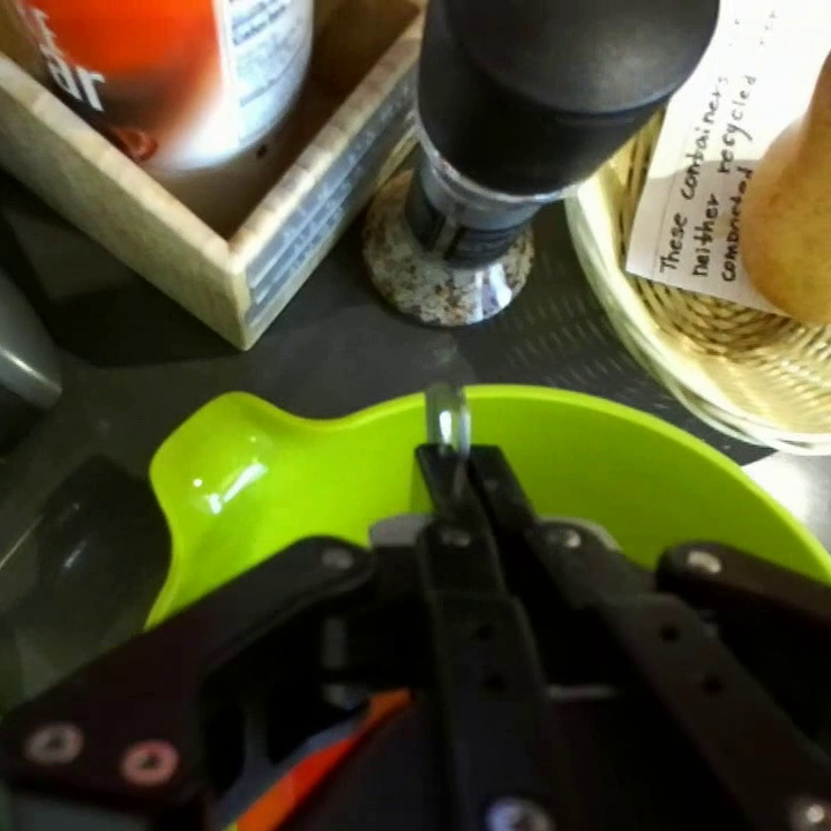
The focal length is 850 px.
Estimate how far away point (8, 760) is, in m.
0.081
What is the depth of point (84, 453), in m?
0.297
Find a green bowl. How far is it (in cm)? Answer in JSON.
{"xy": [272, 477], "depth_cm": 20.7}
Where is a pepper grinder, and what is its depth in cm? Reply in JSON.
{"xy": [549, 76], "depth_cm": 16.5}
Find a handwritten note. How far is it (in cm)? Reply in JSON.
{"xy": [740, 99], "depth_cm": 31.3}
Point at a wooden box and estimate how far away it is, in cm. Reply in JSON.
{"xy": [232, 278], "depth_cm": 22.4}
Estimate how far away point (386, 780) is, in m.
0.083
